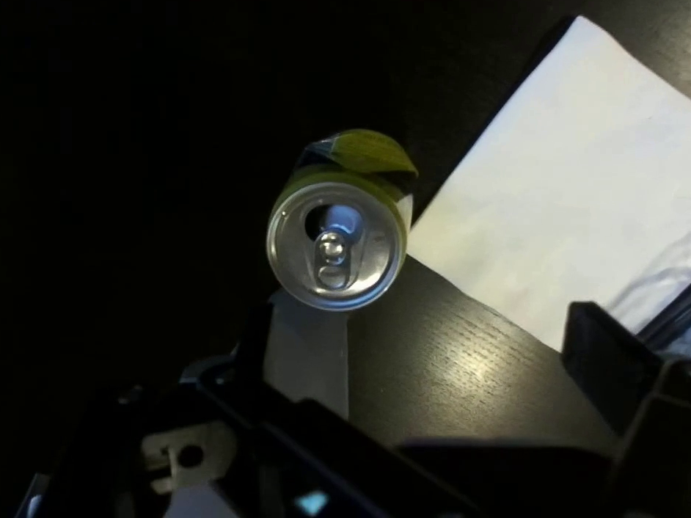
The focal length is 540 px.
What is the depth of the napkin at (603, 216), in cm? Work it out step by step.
Physical size ~ 16.4 cm
Edges: (487, 127), (689, 283)
Apparent size = sqrt((689 - 487)**2 + (283 - 127)**2) = 255 px
Depth = focal length * physical size / apparent size = 540 * 16.4 / 255 = 34.7 cm
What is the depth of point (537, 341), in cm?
37.2
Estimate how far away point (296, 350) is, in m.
0.302
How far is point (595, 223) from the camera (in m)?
0.334
